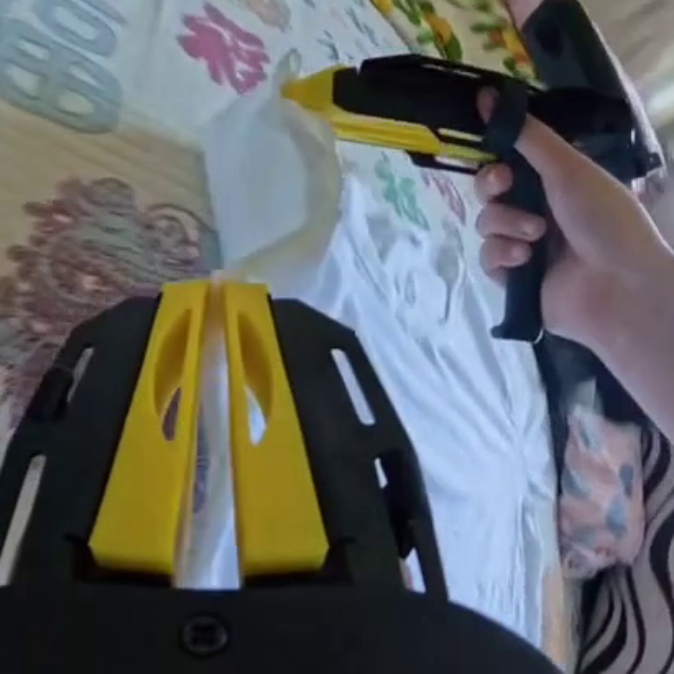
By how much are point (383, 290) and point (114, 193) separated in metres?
0.229

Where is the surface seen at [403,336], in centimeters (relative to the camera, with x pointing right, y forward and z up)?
(5.4, 37.4, 0.0)

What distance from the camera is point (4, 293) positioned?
0.464 ft

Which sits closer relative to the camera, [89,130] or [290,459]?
[290,459]

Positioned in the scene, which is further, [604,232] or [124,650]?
[604,232]

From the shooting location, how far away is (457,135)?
18.5cm

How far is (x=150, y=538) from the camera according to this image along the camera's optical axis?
62 mm

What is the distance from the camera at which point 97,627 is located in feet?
0.150

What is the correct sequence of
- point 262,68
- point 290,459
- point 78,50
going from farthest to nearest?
1. point 262,68
2. point 78,50
3. point 290,459

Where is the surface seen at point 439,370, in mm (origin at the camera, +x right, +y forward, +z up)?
(90, 407, -30)

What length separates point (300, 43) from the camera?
0.439 m

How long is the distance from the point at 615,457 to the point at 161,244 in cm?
76.3

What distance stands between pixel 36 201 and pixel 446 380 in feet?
1.146

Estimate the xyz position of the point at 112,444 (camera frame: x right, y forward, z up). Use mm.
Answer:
(-38, 73, -20)

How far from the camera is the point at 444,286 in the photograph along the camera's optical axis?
18.83 inches

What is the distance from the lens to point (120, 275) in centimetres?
18.7

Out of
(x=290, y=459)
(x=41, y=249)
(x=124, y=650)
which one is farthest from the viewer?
(x=41, y=249)

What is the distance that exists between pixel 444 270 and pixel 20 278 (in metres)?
0.424

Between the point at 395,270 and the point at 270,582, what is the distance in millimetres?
354

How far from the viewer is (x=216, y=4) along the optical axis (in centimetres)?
33.6

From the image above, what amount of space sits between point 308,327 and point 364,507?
45mm

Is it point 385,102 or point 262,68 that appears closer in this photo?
point 385,102

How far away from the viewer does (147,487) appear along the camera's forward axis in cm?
6.8
